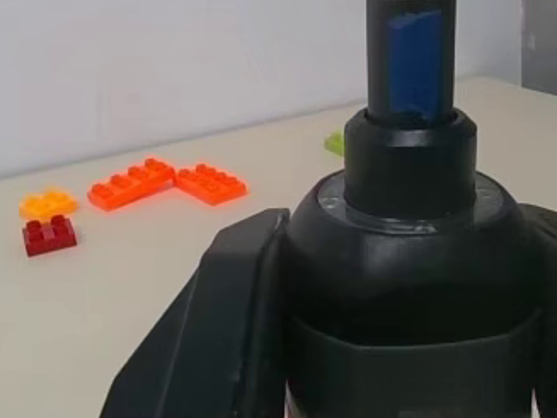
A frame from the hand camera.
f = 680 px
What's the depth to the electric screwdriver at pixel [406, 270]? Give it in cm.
7.5
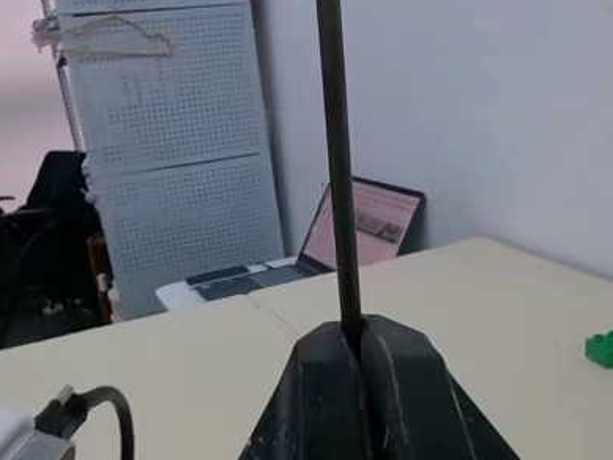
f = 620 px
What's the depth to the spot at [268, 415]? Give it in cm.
7.3
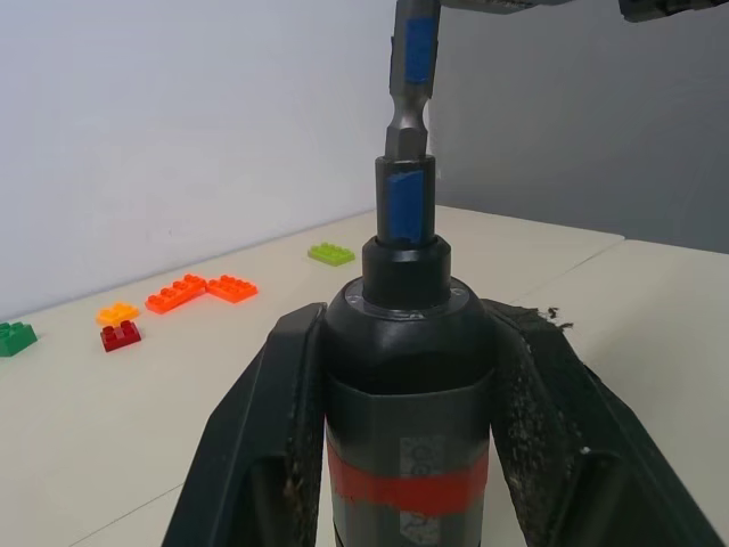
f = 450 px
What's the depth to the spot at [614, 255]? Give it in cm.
51.1
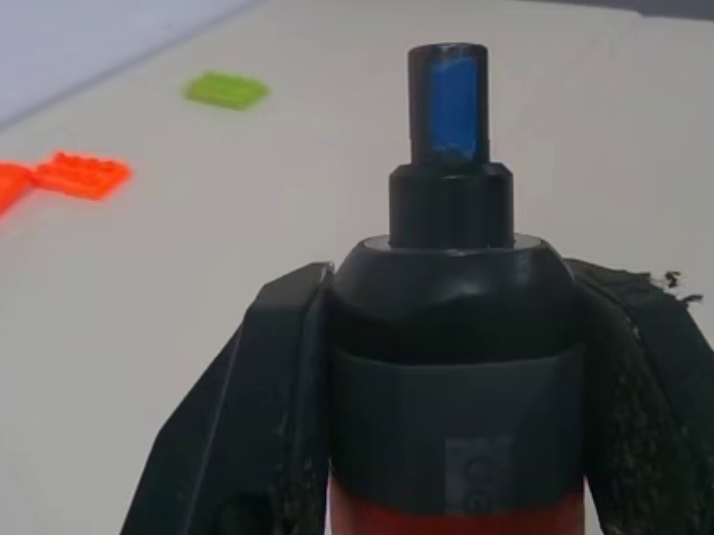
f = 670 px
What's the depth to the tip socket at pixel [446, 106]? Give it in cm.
7.7
